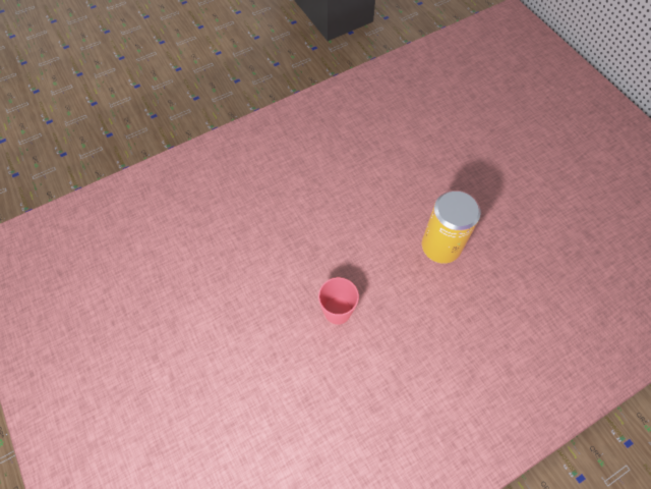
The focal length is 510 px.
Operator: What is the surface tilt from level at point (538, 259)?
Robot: About 0°
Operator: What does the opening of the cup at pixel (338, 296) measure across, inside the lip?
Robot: About 2 inches
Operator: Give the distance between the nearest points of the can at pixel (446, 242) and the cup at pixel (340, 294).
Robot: About 6 inches
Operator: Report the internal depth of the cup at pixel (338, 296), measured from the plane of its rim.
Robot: About 2 inches
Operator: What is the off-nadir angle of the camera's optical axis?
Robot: About 27°
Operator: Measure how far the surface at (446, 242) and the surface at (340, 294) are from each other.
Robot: About 7 inches
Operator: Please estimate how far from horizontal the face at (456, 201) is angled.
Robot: About 0°
